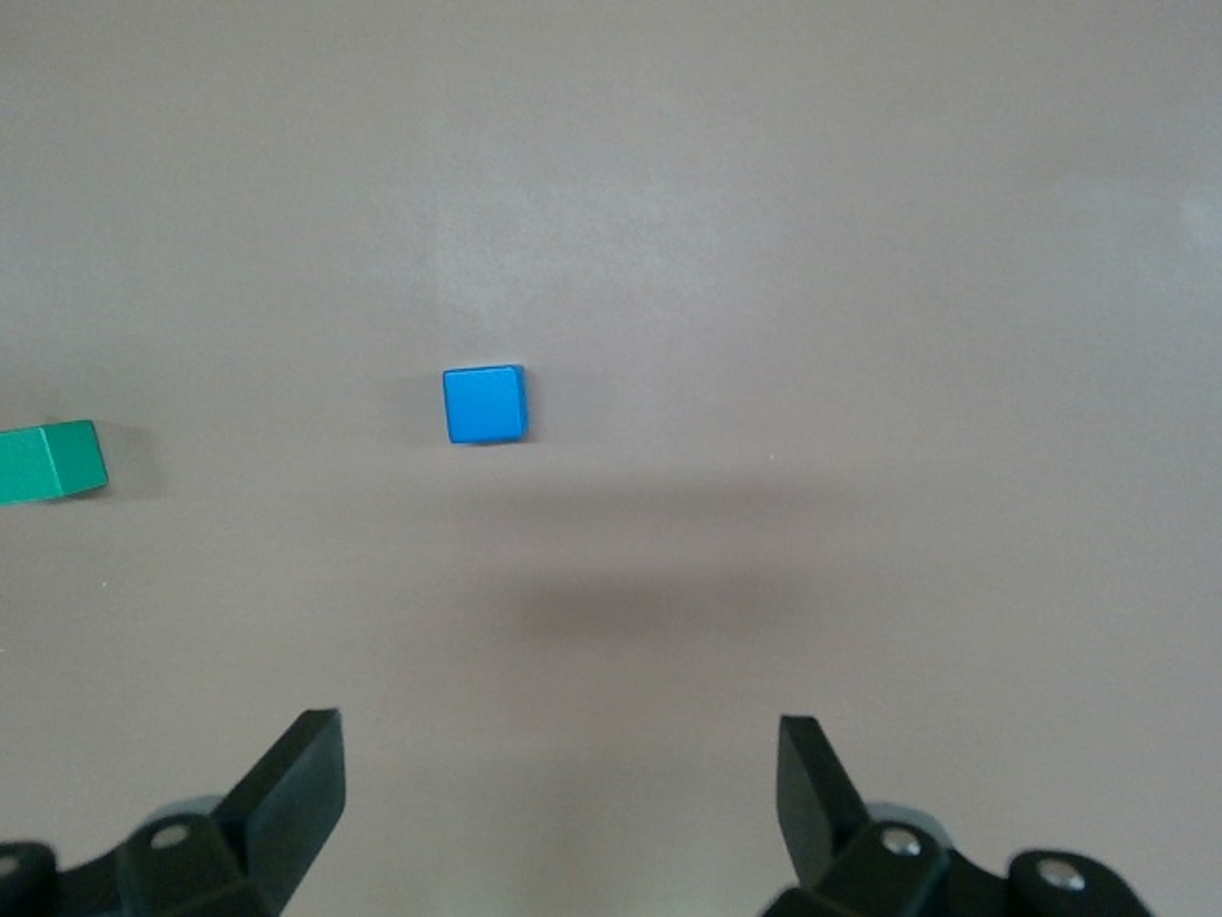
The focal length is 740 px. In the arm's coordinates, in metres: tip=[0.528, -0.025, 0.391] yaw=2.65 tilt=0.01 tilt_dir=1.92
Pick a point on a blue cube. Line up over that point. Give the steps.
Blue cube: pixel (485, 396)
Going straight down, the gripper lands at: (592, 476)
Offset right in the image ≈ -0.071 m
Offset up in the image ≈ 0.062 m
Image right, in the arm's axes = (cos(yaw), sin(yaw)) = (cos(2.65), sin(2.65)) = (-0.882, 0.472)
Image up, in the arm's axes = (-sin(yaw), cos(yaw)) = (-0.472, -0.882)
Move = offset right * image right + offset up * image up = -0.071 * (-0.882, 0.472) + 0.062 * (-0.472, -0.882) = (0.033, -0.088) m
Target = tip + move = (0.528, -0.025) + (0.033, -0.088) = (0.561, -0.113) m
Distance to move = sqrt(0.033^2 + (-0.088)^2) = 0.094 m
Lined up already (within 0.02 m)? 0.094 >= 0.02, so no
